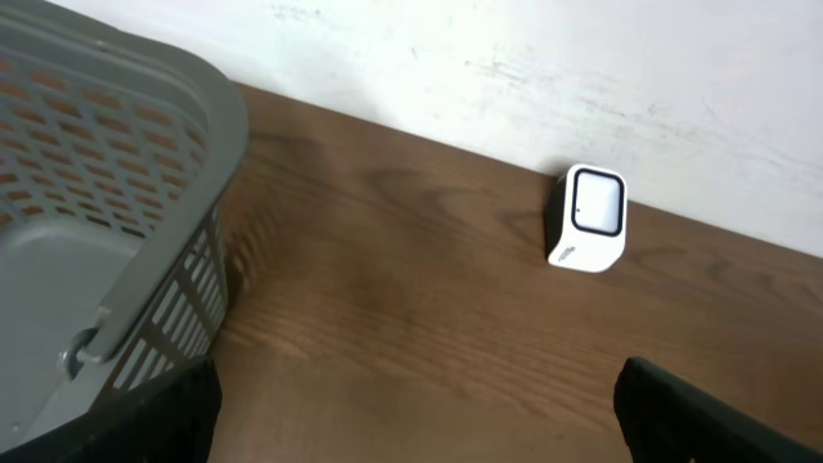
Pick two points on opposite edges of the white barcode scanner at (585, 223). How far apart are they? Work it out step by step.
True size ≈ 14.0 cm
Edge pixels: (583, 270), (588, 165)
Size in the image = √((588 - 583)² + (270 - 165)²) = 105 px
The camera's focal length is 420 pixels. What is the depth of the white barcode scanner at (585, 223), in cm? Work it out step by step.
Distance = focal length × true size / size in the image = 420 × 14.0 / 105 = 56.0 cm
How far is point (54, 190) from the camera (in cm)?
41.7
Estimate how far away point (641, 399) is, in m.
0.087
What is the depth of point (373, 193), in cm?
56.6
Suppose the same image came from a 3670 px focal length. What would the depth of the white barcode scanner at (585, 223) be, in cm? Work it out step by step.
Distance = focal length × true size / size in the image = 3670 × 14.0 / 105 = 489.3 cm
